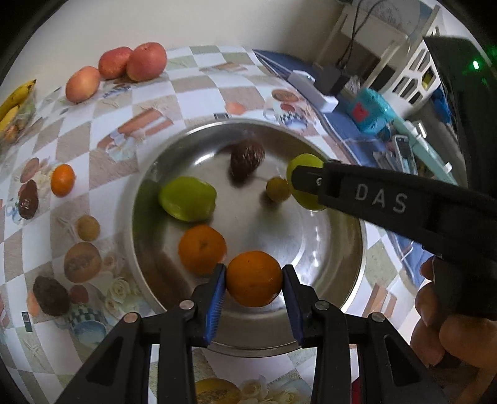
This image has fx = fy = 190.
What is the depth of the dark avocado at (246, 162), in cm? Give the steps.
Real span ≈ 3.5 cm
Endpoints: (230, 150), (256, 170)
Span in pixels = √((256 - 230)² + (170 - 150)²) = 33 px
Distance from the camera = focal length · real span / span in pixels = 190 · 3.5 / 33 = 20.2 cm
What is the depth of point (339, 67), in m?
0.238
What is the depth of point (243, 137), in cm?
20.8
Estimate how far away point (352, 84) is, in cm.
42.8
